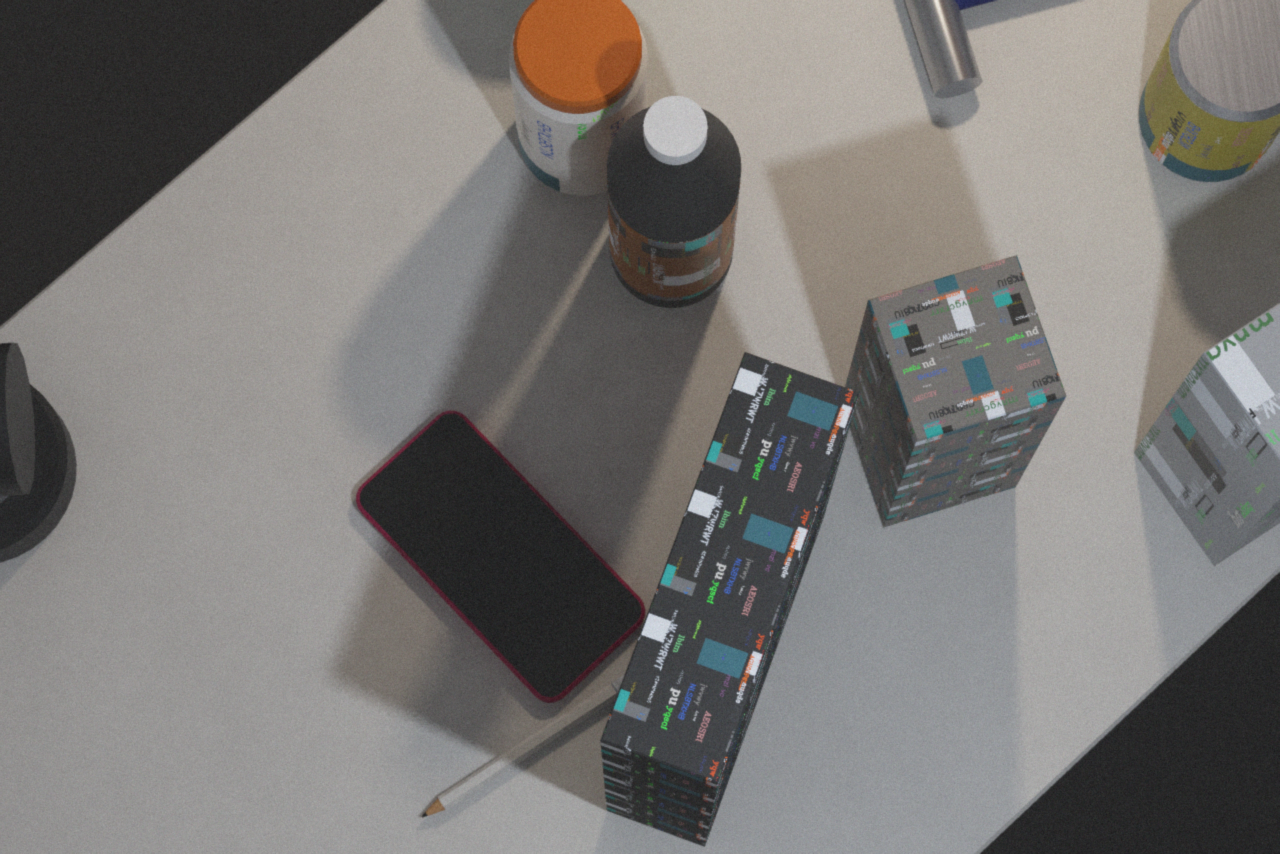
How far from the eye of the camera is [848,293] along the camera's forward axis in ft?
5.54

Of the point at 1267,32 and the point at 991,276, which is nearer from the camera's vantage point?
the point at 991,276

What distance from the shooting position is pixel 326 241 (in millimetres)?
1695

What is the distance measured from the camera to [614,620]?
5.381 feet

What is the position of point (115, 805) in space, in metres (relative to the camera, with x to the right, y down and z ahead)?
(-0.269, 0.194, 1.627)

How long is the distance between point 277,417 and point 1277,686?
3.648 ft

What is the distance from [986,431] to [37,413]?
1.628ft

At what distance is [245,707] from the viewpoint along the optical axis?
163.8 centimetres

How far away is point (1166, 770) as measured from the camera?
8.199 ft

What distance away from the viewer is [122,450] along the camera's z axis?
65.70 inches

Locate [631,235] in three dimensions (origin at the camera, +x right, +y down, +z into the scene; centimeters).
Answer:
(-0.4, -9.5, 158.0)

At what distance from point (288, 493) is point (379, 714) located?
0.13 m

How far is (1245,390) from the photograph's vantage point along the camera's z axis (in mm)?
1457

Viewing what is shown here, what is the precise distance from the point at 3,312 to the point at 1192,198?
1201mm

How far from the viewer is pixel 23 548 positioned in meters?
1.64

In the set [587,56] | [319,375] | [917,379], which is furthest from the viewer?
[319,375]

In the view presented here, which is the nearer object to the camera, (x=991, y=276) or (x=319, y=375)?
(x=991, y=276)

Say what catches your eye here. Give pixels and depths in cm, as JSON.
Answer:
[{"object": "bottle", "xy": [672, 202], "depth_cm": 153.1}, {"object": "box", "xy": [724, 598], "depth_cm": 136.6}]
